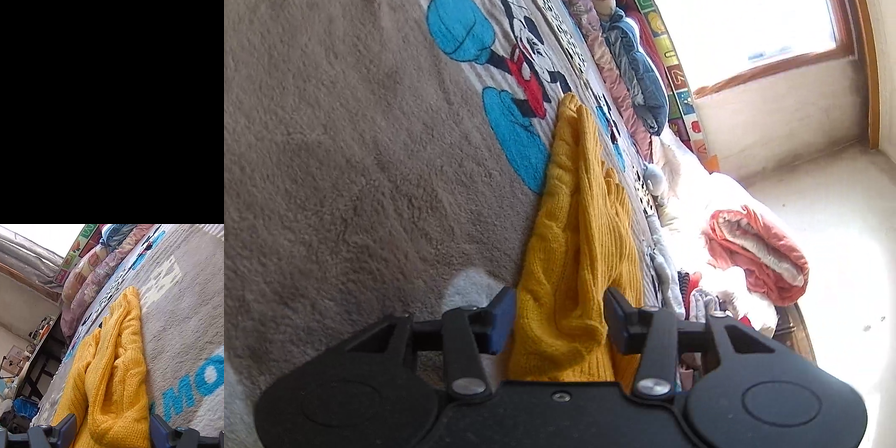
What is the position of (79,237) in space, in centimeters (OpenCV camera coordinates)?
(-28.0, -87.4, 166.5)

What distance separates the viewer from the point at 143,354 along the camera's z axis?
0.805 feet

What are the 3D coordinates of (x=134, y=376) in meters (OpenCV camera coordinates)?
(0.022, 0.039, 0.195)

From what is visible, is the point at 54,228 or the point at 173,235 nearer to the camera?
the point at 173,235

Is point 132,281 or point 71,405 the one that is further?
point 132,281

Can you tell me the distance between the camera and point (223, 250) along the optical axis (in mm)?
202

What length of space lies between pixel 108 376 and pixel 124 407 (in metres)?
0.051

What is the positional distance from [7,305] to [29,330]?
420mm

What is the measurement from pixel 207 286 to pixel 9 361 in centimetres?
216.8

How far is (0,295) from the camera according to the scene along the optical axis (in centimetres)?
217.4

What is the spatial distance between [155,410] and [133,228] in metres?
1.243

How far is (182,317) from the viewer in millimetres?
211

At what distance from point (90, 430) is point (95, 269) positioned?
1.361 metres

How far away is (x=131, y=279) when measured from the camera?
57.4 cm

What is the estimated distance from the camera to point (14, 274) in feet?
6.450

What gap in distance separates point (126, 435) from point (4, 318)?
8.562ft

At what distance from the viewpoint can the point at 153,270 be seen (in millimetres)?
431

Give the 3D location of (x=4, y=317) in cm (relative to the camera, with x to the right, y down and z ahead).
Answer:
(-134.9, -27.3, 234.9)

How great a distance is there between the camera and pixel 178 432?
8.7 cm

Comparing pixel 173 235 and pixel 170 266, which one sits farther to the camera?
pixel 173 235

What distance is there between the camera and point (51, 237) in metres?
1.718

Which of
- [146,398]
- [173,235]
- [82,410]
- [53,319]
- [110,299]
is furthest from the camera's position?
[53,319]

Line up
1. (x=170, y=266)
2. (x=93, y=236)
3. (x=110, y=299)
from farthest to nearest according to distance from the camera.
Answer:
(x=93, y=236), (x=110, y=299), (x=170, y=266)
